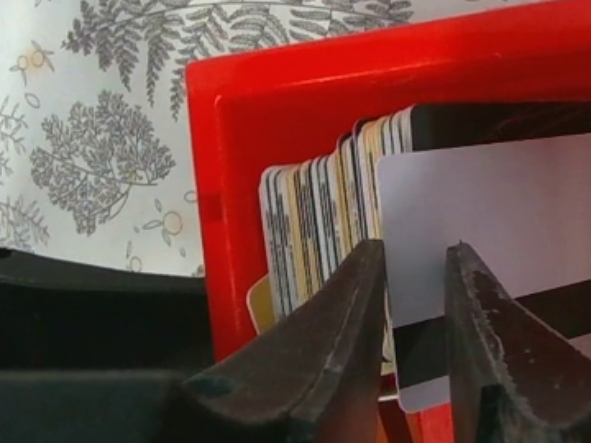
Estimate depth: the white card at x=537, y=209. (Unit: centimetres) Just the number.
14.8
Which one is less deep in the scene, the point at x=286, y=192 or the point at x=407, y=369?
point at x=407, y=369
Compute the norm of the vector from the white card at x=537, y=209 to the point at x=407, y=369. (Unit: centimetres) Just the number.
4.4
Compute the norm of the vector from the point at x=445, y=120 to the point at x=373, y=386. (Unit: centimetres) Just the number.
6.0
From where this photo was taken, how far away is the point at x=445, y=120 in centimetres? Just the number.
14.9
